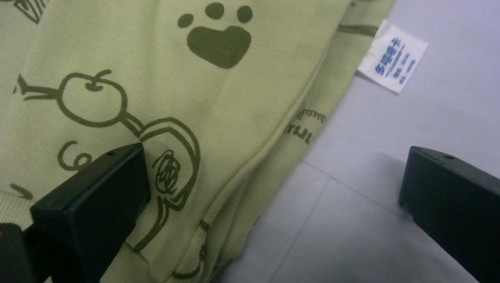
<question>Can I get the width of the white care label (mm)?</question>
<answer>I'd estimate 20 millimetres.</answer>
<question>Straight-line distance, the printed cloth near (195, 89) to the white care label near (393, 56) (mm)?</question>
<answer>Approximately 84 millimetres.</answer>
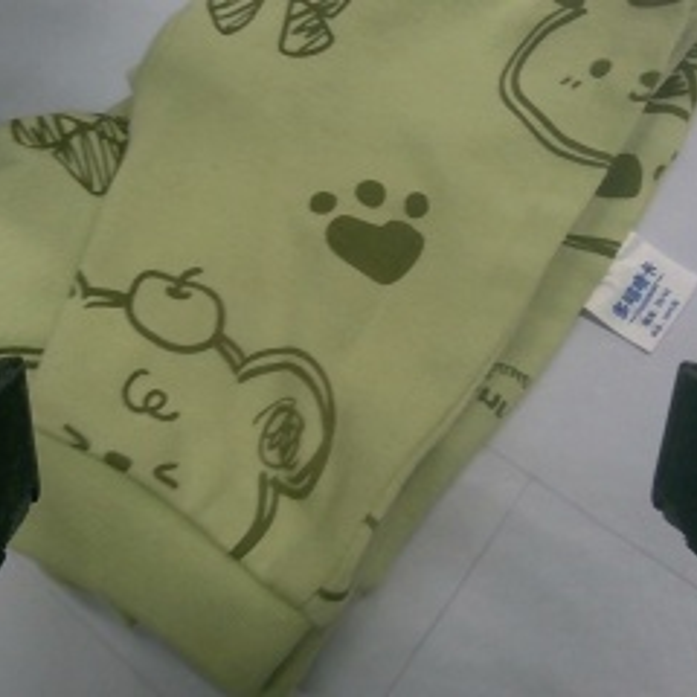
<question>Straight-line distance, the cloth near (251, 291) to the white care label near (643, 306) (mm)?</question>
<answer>Approximately 100 millimetres.</answer>
